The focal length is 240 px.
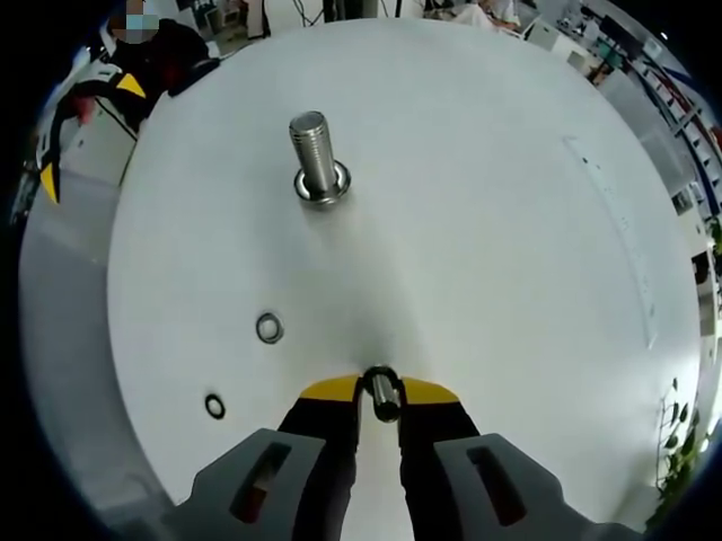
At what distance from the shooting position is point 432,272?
14.6 cm

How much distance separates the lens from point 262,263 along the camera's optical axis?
0.15 meters

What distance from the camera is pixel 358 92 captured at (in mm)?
190

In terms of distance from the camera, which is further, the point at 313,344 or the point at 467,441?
the point at 313,344

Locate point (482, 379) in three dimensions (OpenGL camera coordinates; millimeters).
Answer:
(71, -65, -129)

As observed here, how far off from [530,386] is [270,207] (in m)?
0.22

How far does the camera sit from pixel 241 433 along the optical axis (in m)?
0.12

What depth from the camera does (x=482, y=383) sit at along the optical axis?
0.13 m

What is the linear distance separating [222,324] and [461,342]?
6.06 inches

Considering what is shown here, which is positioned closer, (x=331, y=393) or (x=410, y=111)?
(x=331, y=393)

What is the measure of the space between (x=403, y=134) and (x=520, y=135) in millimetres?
134

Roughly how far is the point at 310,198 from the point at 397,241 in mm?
61

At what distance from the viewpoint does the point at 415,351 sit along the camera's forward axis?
0.13 metres

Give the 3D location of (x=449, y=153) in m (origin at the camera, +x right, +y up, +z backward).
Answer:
(0.065, 0.099, -0.170)

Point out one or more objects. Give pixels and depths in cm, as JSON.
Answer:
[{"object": "large bolt", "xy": [316, 154], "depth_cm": 11.0}]

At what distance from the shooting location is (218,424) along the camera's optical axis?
0.12m

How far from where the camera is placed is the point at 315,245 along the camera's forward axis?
0.15 m
